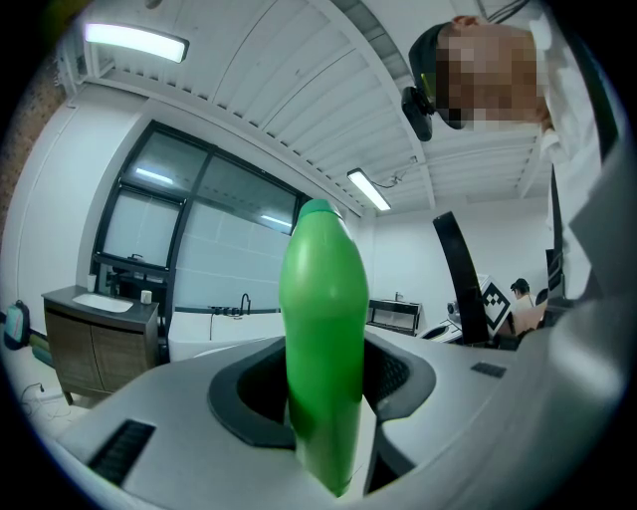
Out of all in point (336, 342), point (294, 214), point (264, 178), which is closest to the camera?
point (336, 342)

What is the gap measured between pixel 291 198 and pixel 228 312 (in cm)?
194.7

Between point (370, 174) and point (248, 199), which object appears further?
point (370, 174)

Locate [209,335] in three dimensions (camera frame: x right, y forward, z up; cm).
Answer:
(-117.0, 127.3, -87.0)

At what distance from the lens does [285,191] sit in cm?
234.9

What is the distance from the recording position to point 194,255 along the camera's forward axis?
139.3cm

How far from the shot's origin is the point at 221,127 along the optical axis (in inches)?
48.16

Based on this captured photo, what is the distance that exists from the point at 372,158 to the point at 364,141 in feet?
1.04

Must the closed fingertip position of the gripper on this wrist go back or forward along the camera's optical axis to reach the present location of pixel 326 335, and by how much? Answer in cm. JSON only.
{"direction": "back", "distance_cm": 4.3}

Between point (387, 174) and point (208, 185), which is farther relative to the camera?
point (387, 174)

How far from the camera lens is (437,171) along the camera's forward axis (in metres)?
1.76

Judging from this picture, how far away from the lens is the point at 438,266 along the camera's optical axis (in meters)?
2.25

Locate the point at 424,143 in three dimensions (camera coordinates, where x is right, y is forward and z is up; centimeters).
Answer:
(128.5, 138.8, 134.7)

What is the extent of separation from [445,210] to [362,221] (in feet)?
5.64

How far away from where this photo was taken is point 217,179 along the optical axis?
157.2cm

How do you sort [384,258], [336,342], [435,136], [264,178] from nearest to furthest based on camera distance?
[336,342] < [435,136] < [264,178] < [384,258]

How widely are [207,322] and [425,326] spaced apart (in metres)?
3.23

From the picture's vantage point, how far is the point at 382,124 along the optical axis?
1.30 meters

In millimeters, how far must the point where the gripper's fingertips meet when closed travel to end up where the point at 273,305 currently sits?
2234

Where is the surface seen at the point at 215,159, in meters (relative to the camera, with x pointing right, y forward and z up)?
(-1.351, 1.536, 1.212)

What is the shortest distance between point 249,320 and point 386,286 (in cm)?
249.5

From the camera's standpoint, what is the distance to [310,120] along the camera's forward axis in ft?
4.54

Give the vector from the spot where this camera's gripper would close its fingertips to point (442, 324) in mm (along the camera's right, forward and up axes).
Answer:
(215, 105, -76)

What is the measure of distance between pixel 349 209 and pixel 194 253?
279.5 cm

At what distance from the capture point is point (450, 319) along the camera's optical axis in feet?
0.69

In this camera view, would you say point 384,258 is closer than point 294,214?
No

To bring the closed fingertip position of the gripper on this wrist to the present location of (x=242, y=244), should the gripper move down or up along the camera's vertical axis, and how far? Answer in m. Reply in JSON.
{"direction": "up", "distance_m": 0.167}
